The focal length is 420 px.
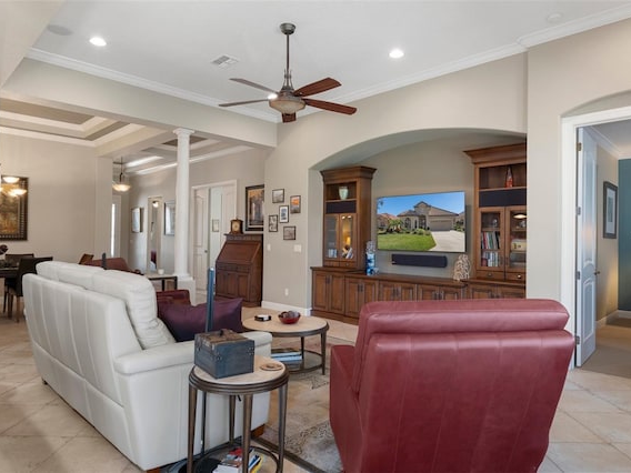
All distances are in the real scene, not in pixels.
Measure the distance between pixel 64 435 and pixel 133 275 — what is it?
1159mm

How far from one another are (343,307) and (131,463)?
4175 mm

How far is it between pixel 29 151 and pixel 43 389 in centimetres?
645

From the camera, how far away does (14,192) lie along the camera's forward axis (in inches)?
301

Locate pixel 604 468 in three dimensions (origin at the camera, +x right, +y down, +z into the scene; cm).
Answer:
(161, 129, 232)

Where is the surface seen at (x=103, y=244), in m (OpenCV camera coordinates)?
(-4.51, 0.18, 8.94)

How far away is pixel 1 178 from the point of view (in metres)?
7.59

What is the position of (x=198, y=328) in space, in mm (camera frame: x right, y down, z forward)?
(-690, 540, 2471)

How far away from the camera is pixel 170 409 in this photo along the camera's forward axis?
2.15 meters

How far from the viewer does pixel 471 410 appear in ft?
5.90

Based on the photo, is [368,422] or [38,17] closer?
[368,422]

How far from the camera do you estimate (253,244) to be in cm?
777

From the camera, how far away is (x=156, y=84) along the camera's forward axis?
18.4 feet

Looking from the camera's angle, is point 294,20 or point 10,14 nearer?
point 10,14

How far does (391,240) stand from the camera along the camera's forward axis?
20.4 feet

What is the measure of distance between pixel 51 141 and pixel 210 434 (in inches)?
322

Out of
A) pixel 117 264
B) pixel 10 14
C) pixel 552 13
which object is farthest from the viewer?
pixel 117 264

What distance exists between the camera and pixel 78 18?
3.93 meters

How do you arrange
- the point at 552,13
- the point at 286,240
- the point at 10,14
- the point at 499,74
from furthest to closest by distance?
the point at 286,240
the point at 499,74
the point at 552,13
the point at 10,14

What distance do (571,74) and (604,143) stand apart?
2731mm

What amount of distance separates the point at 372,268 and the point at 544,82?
3.22 meters

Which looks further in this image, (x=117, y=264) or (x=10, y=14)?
(x=117, y=264)

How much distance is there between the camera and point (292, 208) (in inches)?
270
